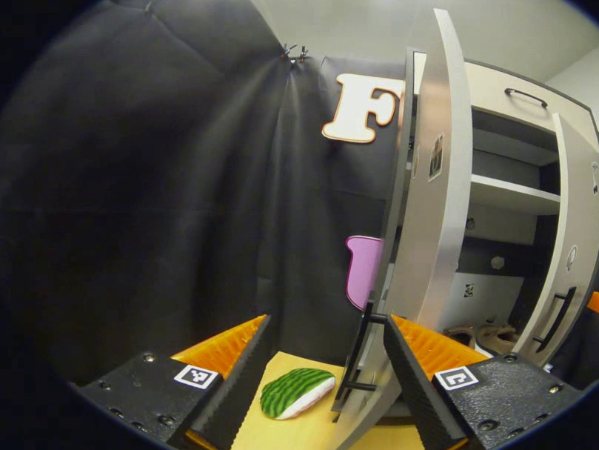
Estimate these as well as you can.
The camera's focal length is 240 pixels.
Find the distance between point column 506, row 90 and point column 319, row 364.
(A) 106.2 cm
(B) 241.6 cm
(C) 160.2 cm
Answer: (A)
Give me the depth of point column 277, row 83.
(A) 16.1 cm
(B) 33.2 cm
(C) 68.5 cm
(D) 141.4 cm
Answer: (C)
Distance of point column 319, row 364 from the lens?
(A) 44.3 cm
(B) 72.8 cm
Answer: (B)
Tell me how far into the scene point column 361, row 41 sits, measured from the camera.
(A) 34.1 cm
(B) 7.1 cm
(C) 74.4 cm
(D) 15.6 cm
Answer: (C)
